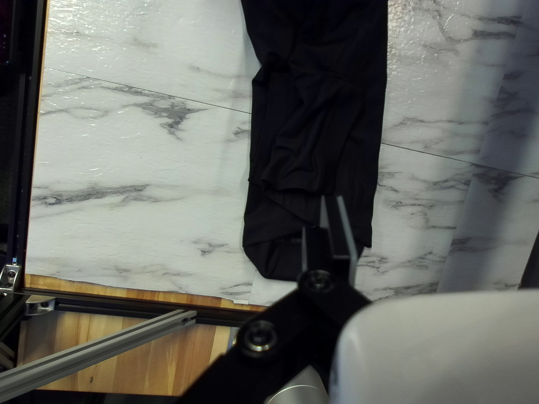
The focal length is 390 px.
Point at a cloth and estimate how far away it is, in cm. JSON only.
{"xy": [319, 38], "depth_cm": 48.6}
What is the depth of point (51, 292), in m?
0.539
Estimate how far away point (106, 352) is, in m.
0.456
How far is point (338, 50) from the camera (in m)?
0.504
